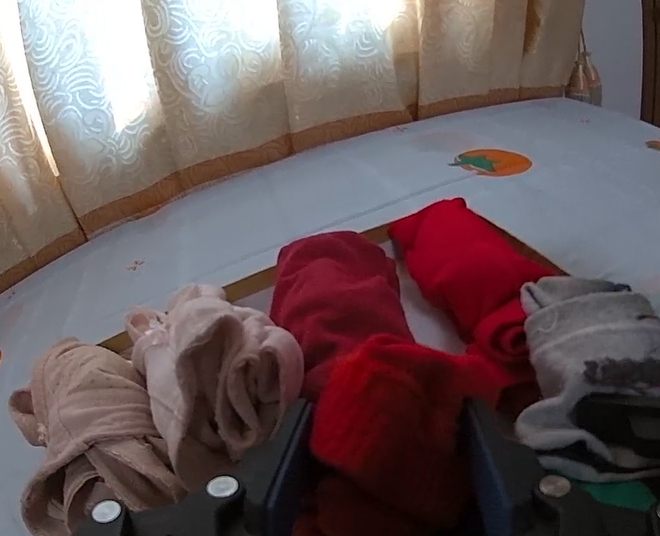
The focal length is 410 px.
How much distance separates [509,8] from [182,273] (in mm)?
575

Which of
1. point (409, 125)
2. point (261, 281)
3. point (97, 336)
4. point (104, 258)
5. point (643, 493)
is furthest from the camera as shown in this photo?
point (409, 125)

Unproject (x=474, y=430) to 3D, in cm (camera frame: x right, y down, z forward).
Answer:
(3.6, 4.1, 9.1)

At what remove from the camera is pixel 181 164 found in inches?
19.54

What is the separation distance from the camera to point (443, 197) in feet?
1.141

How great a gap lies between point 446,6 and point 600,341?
0.529 metres

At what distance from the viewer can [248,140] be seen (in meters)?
0.511

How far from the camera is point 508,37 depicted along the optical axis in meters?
0.511

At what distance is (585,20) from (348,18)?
1.588ft

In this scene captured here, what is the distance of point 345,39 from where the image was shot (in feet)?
1.538

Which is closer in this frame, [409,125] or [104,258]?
[104,258]

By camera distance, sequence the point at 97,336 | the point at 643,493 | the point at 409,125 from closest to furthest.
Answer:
1. the point at 643,493
2. the point at 97,336
3. the point at 409,125

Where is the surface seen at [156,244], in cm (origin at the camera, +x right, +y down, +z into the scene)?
(-19.0, -2.8, 41.6)

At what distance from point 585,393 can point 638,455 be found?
0.027 metres

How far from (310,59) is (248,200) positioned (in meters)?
0.202

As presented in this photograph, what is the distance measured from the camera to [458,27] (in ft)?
1.586

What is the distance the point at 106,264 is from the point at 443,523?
1.443ft

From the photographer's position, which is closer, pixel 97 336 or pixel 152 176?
pixel 97 336

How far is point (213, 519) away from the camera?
0.216ft

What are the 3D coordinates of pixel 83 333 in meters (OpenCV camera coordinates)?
(-0.223, 0.051, 0.311)

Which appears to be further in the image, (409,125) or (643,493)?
(409,125)

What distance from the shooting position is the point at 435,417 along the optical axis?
0.330 feet

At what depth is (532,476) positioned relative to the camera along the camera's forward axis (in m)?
0.069
